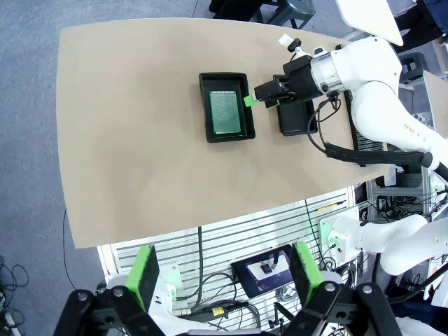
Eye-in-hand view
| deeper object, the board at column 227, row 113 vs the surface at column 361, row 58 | The board at column 227, row 113. |
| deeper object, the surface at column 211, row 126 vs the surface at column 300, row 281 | The surface at column 211, row 126. |
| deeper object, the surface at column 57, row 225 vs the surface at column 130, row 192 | The surface at column 57, row 225. |
